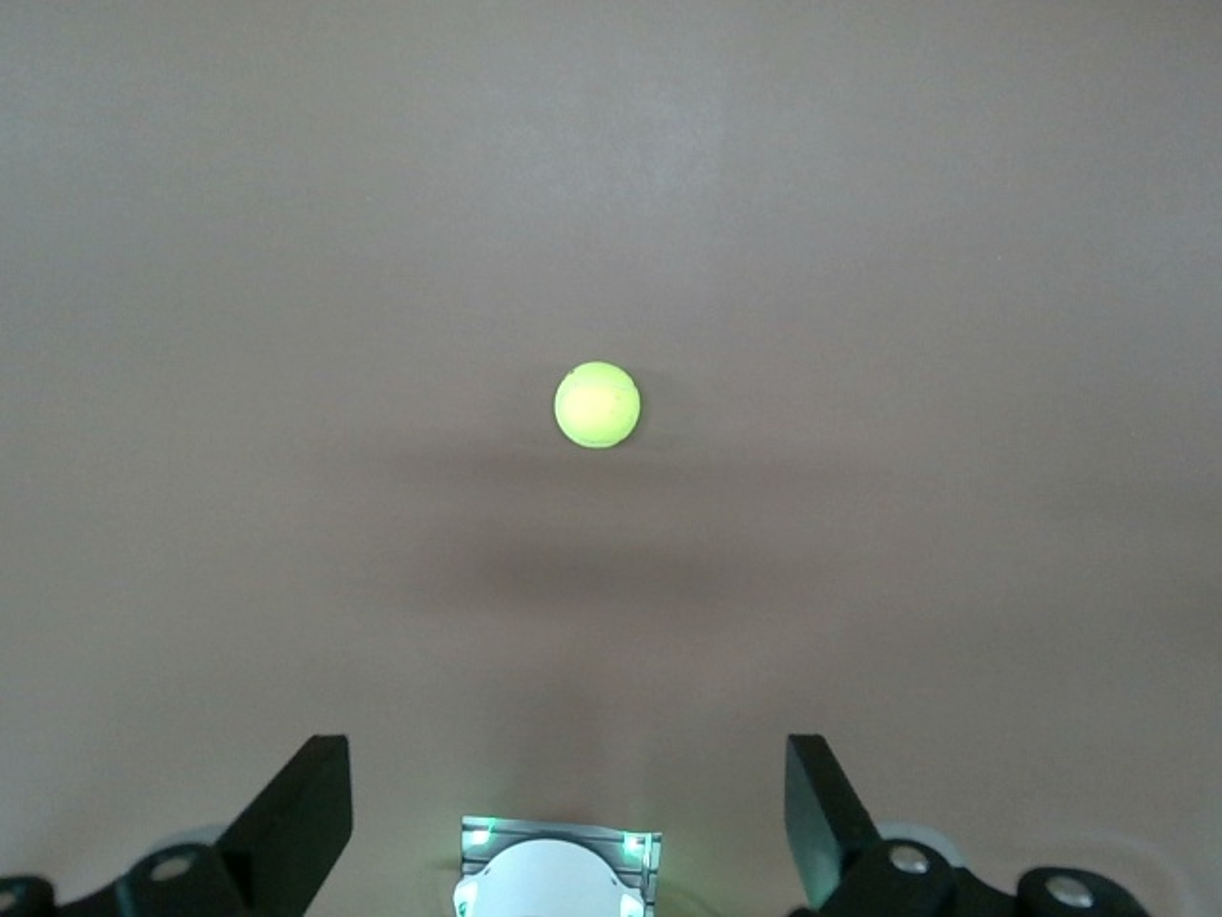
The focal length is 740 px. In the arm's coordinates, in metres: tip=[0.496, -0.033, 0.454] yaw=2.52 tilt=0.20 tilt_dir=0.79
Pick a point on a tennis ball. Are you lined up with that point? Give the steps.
Tennis ball: pixel (596, 396)
Where the gripper would land: (620, 394)
Gap right in the image ≈ -0.018 m
Gap up in the image ≈ -0.001 m
Image right, in the arm's axes = (cos(yaw), sin(yaw)) = (cos(2.52), sin(2.52)) = (-0.813, 0.582)
Image up, in the arm's axes = (-sin(yaw), cos(yaw)) = (-0.582, -0.813)
Move = gap right × image right + gap up × image up = -0.018 × (-0.813, 0.582) + (-0.001) × (-0.582, -0.813) = (0.015, -0.010) m
Goal = tip + move = (0.496, -0.033) + (0.015, -0.010) = (0.511, -0.043) m
Distance to move = √(0.015² + (-0.010)²) = 0.018 m
Lined up (within 0.02 m)? 0.018 < 0.02, so yes
